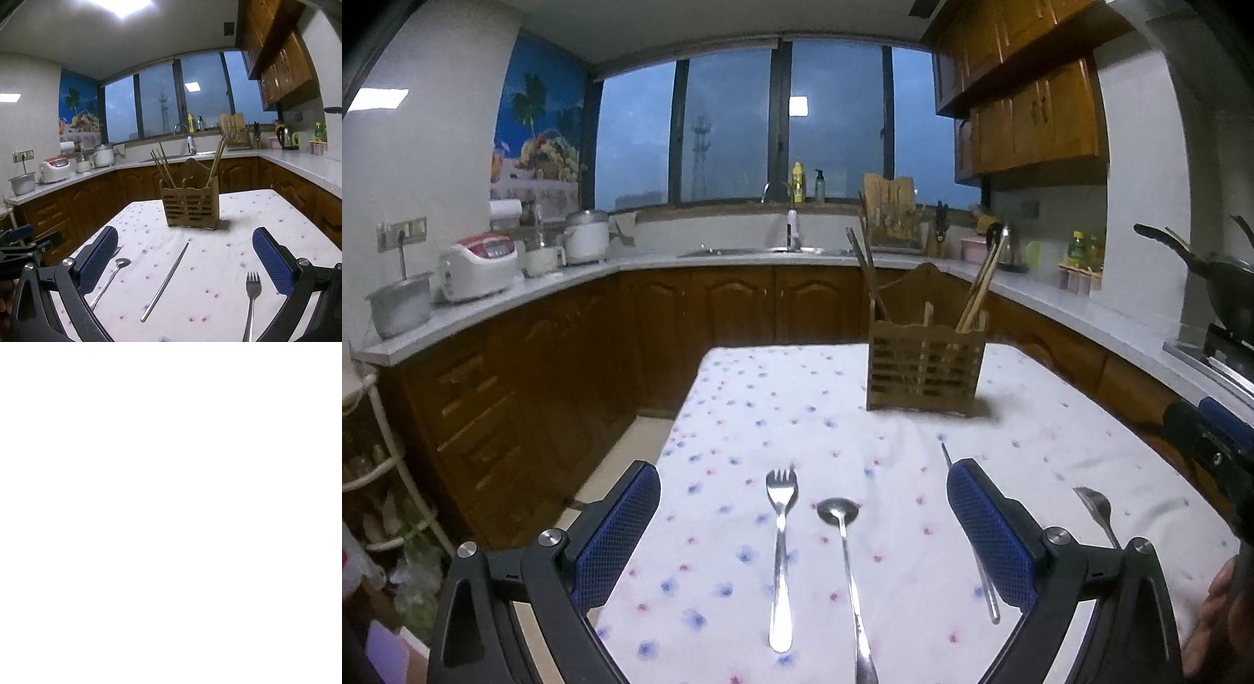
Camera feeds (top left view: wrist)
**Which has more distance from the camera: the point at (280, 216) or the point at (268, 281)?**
Probably the point at (280, 216).

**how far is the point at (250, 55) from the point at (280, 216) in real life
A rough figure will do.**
That's roughly 5 feet.

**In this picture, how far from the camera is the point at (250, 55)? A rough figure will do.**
Maybe 4 feet.

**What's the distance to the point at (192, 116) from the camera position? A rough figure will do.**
It's roughly 6 feet from the lens.

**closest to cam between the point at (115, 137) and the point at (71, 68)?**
The point at (71, 68) is nearer.

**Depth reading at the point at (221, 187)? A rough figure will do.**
I'd say 4 feet.

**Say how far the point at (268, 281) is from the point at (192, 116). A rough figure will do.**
Straight line: 6 feet.

